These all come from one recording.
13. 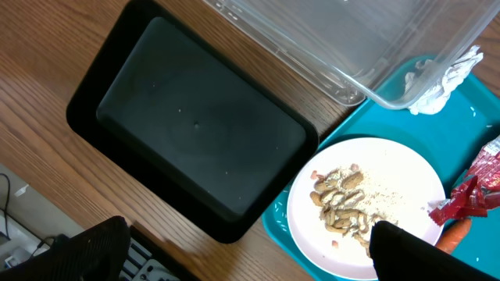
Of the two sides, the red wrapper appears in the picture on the right.
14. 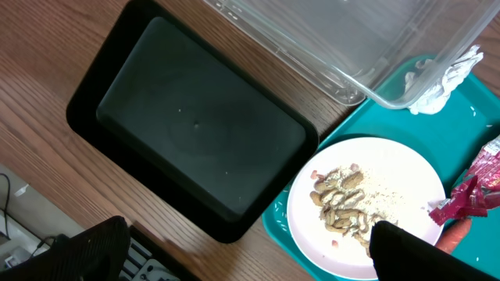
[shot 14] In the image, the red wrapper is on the right.
